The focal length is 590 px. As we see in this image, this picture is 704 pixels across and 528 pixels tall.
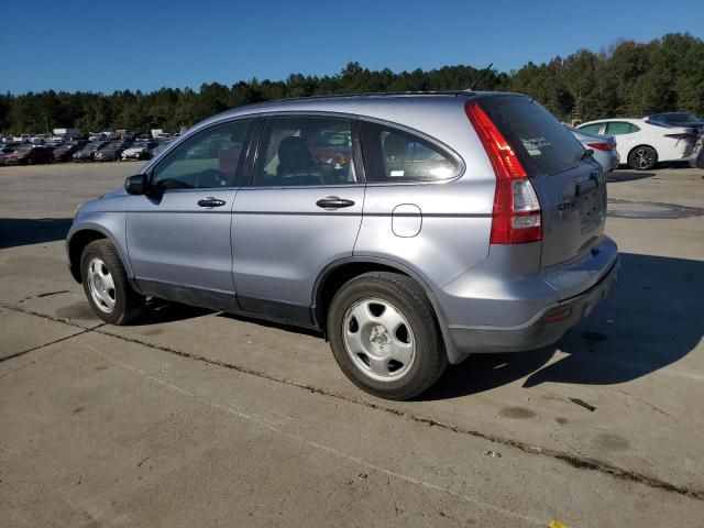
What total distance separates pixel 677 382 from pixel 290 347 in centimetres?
260

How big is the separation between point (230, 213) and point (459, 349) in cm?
179

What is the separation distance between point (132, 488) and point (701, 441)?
2.82 m

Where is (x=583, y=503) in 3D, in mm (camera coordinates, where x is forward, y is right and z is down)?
(2561, 999, 1033)

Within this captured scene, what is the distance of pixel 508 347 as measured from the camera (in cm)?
312

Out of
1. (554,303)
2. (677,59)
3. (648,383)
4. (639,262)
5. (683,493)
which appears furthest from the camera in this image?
(677,59)

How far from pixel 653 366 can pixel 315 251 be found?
234cm

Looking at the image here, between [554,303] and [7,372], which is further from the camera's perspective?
[7,372]

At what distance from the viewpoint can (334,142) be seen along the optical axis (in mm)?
3658

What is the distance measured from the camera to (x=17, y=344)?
4789mm

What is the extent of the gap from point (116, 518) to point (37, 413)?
135cm

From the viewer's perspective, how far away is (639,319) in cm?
471

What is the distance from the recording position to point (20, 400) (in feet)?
12.5

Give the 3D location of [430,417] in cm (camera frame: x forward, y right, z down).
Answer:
(334, 44, 86)

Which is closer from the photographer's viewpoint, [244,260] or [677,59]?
[244,260]

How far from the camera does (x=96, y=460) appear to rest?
3.07 meters

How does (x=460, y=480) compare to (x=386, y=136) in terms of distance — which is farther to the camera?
(x=386, y=136)

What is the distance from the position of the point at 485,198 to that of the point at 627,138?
15867 millimetres

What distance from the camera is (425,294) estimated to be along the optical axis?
3.25m

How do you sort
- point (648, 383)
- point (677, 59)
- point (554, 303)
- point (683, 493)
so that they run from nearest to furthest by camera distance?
point (683, 493) → point (554, 303) → point (648, 383) → point (677, 59)

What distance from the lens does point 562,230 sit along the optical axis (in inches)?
125

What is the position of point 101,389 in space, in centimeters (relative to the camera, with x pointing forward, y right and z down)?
(389, -164, 83)

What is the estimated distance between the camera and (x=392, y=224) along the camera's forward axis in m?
3.26
